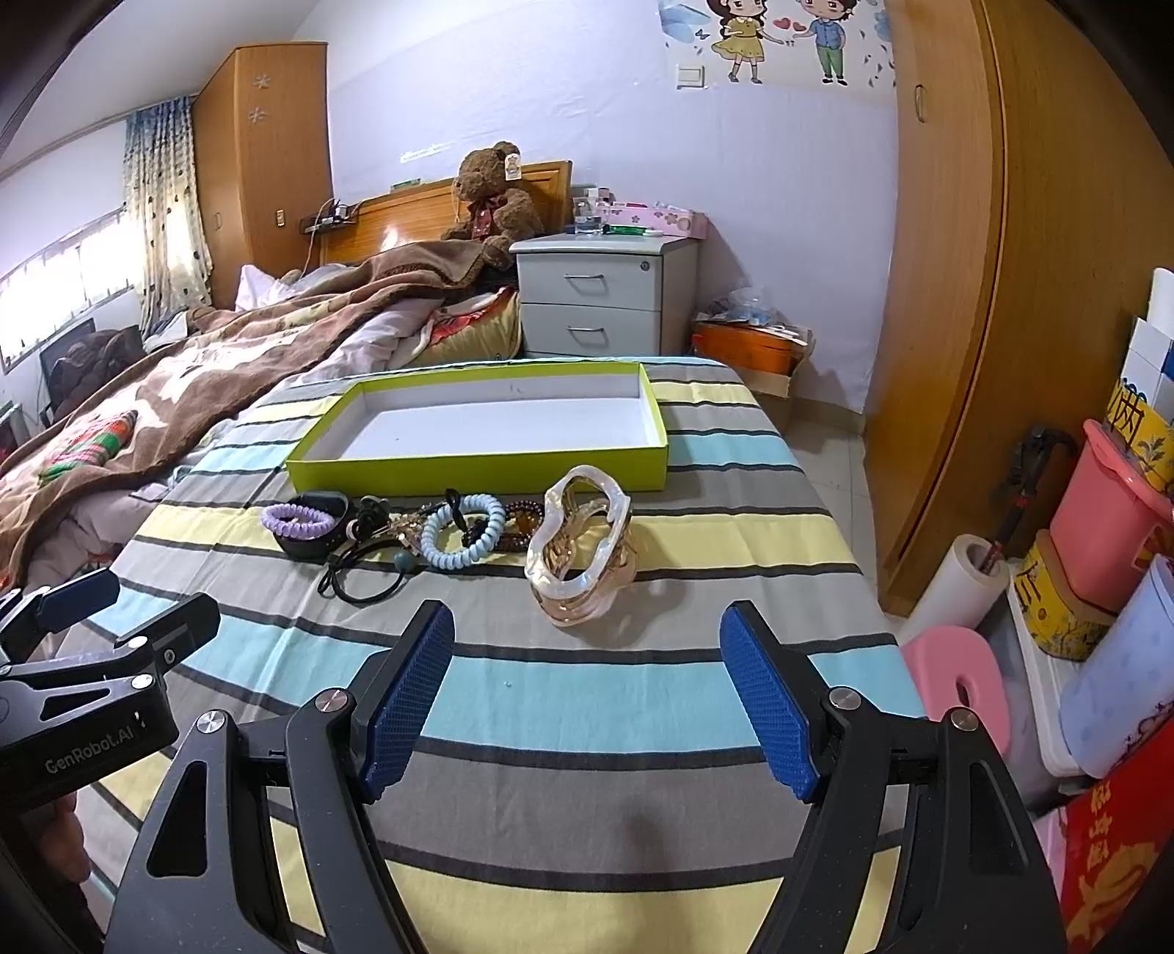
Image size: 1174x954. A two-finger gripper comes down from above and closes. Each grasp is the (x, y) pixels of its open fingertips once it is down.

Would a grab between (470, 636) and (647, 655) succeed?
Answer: No

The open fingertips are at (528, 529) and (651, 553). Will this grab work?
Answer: Yes

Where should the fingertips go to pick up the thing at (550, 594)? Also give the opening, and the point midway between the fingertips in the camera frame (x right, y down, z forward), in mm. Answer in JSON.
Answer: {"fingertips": [[524, 542], [649, 556]], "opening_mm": 67, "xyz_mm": [1, 29, 234]}

